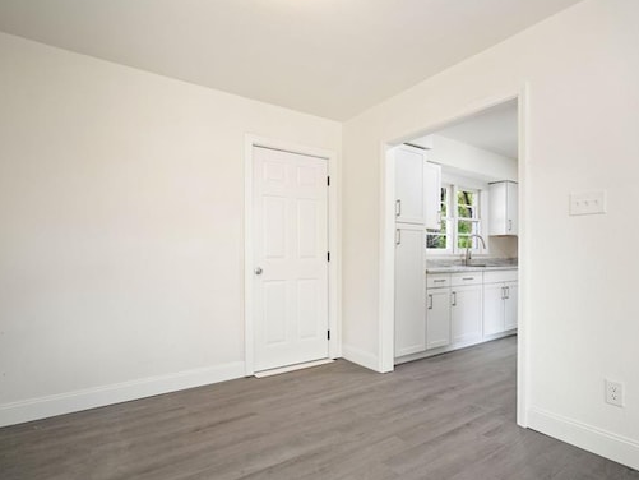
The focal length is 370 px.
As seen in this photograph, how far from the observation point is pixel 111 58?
9.13 ft

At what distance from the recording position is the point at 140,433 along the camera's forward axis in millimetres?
2320

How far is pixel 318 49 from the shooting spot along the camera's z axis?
2.58 metres

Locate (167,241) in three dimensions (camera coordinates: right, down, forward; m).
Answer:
(-1.21, 0.02, 3.01)

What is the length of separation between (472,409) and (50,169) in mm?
3387

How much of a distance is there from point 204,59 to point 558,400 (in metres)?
3.27

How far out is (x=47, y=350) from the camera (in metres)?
2.59

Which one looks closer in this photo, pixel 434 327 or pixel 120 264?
pixel 120 264

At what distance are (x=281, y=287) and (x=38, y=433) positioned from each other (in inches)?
77.6

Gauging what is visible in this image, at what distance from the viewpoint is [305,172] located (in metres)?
3.75

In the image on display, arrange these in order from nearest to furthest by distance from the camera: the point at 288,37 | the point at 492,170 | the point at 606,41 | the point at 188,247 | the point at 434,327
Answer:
the point at 606,41 → the point at 288,37 → the point at 188,247 → the point at 434,327 → the point at 492,170

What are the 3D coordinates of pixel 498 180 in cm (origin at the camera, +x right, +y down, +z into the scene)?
(272, -90, 540)

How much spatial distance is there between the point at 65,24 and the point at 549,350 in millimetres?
3585

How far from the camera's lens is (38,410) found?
2.54 meters

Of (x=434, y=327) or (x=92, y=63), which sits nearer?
(x=92, y=63)

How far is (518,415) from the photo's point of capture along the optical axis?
2251mm

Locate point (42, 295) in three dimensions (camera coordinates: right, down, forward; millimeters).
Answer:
(-1861, 377, 2590)

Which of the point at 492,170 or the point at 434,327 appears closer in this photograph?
the point at 434,327

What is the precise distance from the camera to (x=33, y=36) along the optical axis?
8.33 ft

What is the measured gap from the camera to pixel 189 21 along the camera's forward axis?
2.31 meters

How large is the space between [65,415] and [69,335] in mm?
539

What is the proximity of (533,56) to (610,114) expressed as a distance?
0.62 meters

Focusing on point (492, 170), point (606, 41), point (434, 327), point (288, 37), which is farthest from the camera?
point (492, 170)
